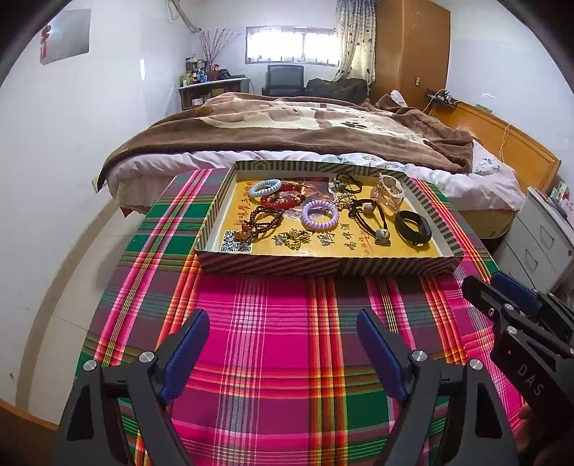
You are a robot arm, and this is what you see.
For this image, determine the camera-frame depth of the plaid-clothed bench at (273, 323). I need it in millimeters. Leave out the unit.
196
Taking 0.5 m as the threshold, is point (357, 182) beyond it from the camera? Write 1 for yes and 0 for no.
0
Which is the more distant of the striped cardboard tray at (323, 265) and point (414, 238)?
point (414, 238)
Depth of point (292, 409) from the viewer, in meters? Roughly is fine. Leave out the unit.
0.14
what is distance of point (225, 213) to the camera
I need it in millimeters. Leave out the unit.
310
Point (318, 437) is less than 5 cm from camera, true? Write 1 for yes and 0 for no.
0
